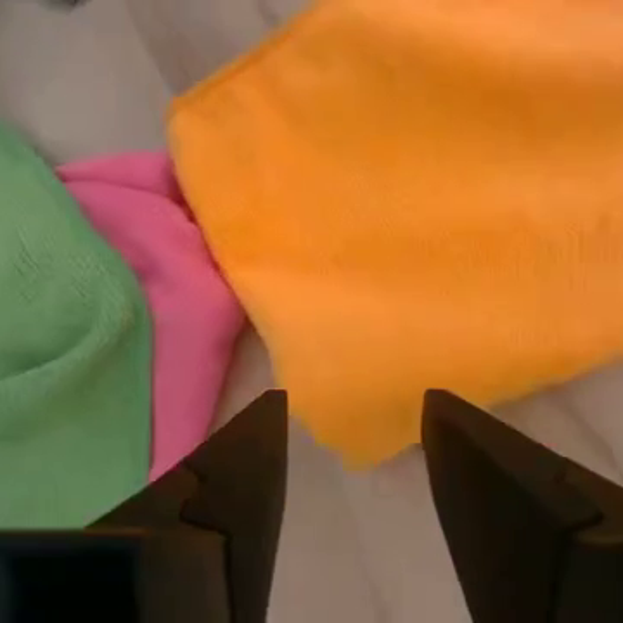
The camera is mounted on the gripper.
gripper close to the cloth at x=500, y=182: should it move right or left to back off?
left

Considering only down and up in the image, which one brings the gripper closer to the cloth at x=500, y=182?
up

